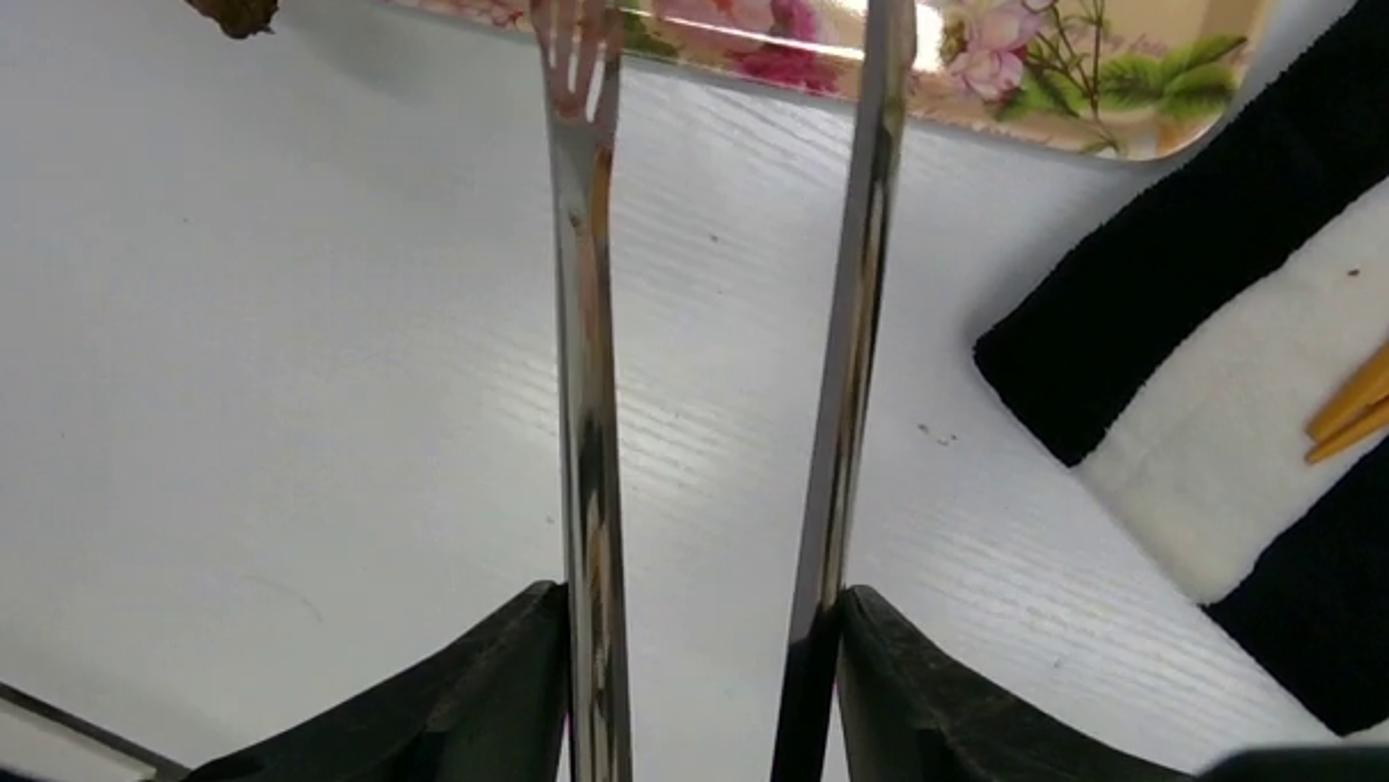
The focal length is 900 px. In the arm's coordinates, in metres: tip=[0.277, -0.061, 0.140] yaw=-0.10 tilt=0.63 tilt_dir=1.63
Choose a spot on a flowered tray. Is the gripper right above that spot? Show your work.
Flowered tray: at (1087, 47)
Spot straight below the gripper: (771, 448)
Error right in the picture ≈ 0.083 m
Error up in the picture ≈ 0.108 m
Picture right, in the arm's axes = (cos(yaw), sin(yaw)) = (cos(-0.10), sin(-0.10)) = (0.995, -0.100)
Picture up, in the arm's axes = (-sin(yaw), cos(yaw)) = (0.100, 0.995)
Move = error right × picture right + error up × picture up = 0.083 × (0.995, -0.100) + 0.108 × (0.100, 0.995) = (0.093, 0.099) m
Target = tip + move = (0.277, -0.061) + (0.093, 0.099) = (0.370, 0.038) m
Distance to move = √(0.093² + 0.099²) = 0.136 m
Lined up (within 0.02 m)? 0.136 ≥ 0.02, so no
